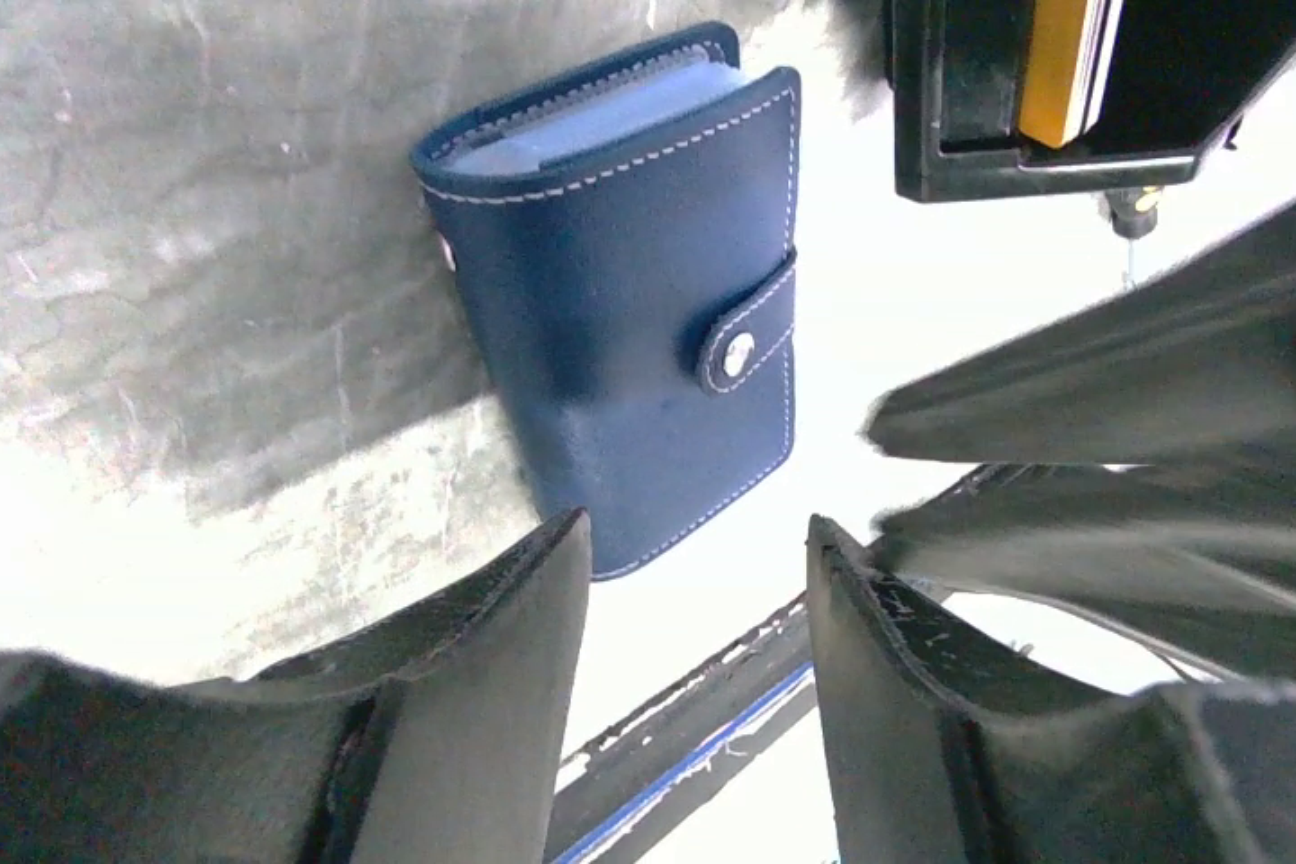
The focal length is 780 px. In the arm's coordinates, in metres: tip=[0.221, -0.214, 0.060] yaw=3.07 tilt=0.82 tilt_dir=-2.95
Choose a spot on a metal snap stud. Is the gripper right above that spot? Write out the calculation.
Metal snap stud: pixel (738, 351)
Spot straight below the gripper: (618, 468)
Offset right in the image ≈ 0.031 m
Offset up in the image ≈ 0.017 m
Image right, in the arm's axes = (cos(yaw), sin(yaw)) = (cos(3.07), sin(3.07)) = (-0.997, 0.072)
Image up, in the arm's axes = (-sin(yaw), cos(yaw)) = (-0.072, -0.997)
Move = offset right × image right + offset up × image up = 0.031 × (-0.997, 0.072) + 0.017 × (-0.072, -0.997) = (-0.032, -0.015) m
New position = tip + move = (0.221, -0.214) + (-0.032, -0.015) = (0.189, -0.229) m
Distance to move = √((-0.032)² + (-0.015)²) = 0.035 m
Lined up (within 0.02 m)? 0.035 ≥ 0.02, so no
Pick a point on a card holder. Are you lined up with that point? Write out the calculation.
Card holder: pixel (616, 233)
Spot straight below the gripper: (618, 468)
Offset right in the image ≈ 0.004 m
Offset up in the image ≈ 0.051 m
Image right, in the arm's axes = (cos(yaw), sin(yaw)) = (cos(3.07), sin(3.07)) = (-0.997, 0.072)
Image up, in the arm's axes = (-sin(yaw), cos(yaw)) = (-0.072, -0.997)
Move = offset right × image right + offset up × image up = 0.004 × (-0.997, 0.072) + 0.051 × (-0.072, -0.997) = (-0.008, -0.051) m
New position = tip + move = (0.221, -0.214) + (-0.008, -0.051) = (0.213, -0.265) m
Distance to move = √((-0.008)² + (-0.051)²) = 0.052 m
Lined up (within 0.02 m)? 0.052 ≥ 0.02, so no
